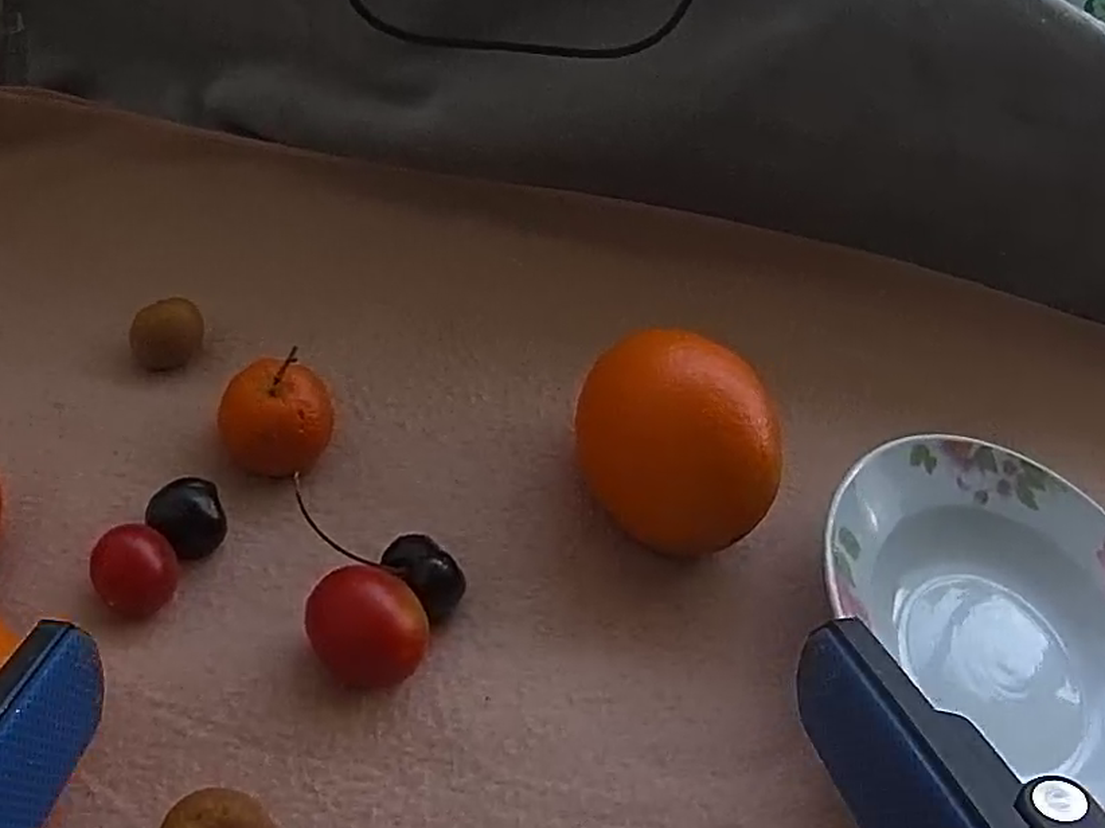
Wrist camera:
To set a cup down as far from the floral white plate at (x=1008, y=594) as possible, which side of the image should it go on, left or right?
Left
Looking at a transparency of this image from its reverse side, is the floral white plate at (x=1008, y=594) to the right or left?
Left
